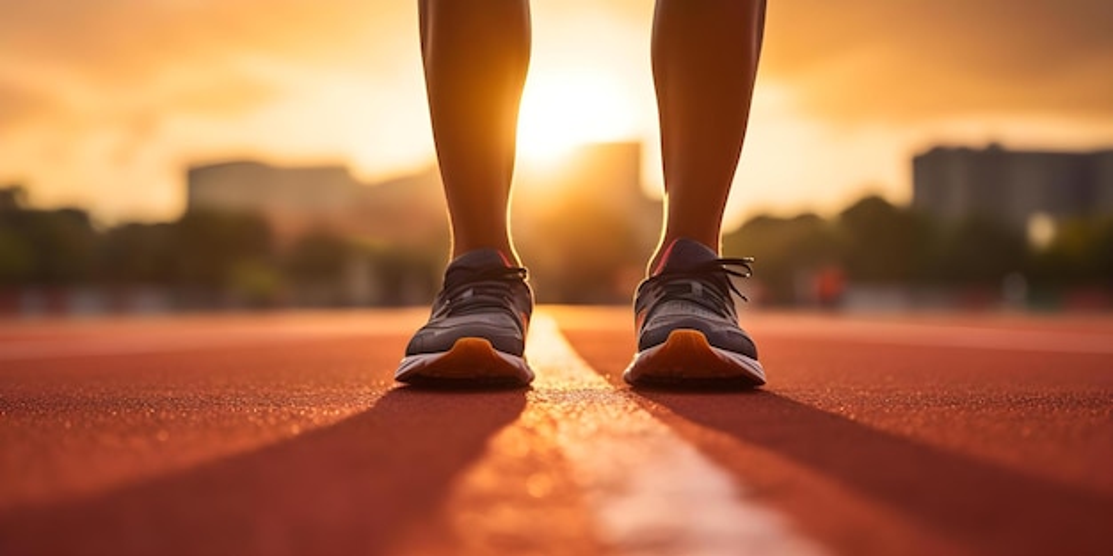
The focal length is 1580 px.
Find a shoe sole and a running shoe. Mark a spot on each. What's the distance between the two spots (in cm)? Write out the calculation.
Shoe sole: pixel (464, 366), depth ~ 124.1 cm
Running shoe: pixel (692, 322), depth ~ 123.7 cm
Gap in the image plane ~ 18.2 cm
Depth gap = 124.1 - 123.7 = 0.4 cm
Straight-line distance = sqrt(gap in the image plane**2 + depth gap**2) = sqrt(18.2**2 + 0.4**2) = 18.2 cm
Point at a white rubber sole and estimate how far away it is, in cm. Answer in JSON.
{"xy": [692, 365], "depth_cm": 123.6}
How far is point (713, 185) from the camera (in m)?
1.348
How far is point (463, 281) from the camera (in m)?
1.329
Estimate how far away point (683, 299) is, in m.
1.291
